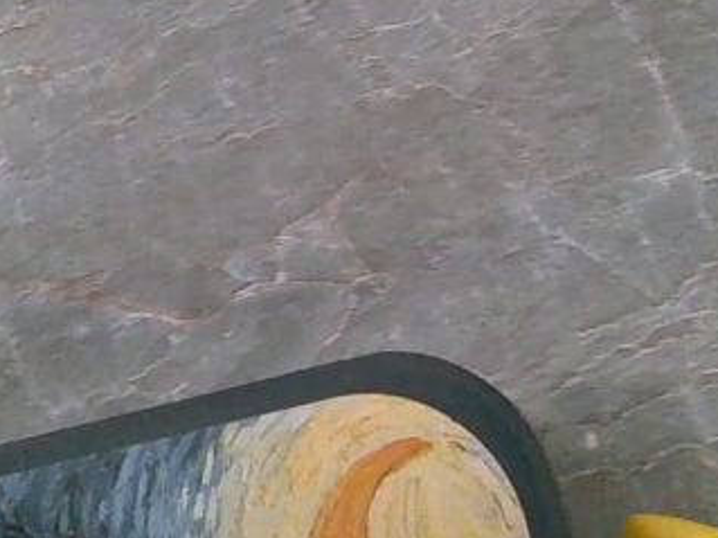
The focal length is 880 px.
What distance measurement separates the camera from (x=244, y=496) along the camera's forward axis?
0.291ft

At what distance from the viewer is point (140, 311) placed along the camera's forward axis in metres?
0.175

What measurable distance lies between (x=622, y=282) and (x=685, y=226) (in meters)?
0.014

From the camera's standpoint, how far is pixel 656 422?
14.9 centimetres

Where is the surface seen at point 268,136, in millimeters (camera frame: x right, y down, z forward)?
(-18, -27, 175)

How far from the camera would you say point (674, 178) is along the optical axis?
0.156 m

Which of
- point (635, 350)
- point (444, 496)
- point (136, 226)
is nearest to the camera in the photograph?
point (444, 496)

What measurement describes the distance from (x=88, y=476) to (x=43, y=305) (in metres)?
0.096

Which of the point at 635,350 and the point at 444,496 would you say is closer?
the point at 444,496

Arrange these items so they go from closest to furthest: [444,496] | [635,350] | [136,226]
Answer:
[444,496]
[635,350]
[136,226]

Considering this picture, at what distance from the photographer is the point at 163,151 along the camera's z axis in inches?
7.11

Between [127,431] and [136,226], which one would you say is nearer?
[127,431]

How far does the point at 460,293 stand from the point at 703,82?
5.6 centimetres

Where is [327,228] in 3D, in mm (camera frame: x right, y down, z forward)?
(-6, -8, 169)

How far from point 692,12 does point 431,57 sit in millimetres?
47

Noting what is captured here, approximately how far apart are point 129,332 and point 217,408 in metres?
0.089

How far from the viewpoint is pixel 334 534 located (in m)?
0.086

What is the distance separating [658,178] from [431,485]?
0.091m

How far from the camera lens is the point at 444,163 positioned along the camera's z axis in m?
0.166

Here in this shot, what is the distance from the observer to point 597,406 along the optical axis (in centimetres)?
15.2

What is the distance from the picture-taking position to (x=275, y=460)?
0.292ft

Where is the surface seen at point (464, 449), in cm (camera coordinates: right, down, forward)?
(1.0, 1.7, 8.5)

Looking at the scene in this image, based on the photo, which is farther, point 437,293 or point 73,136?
point 73,136
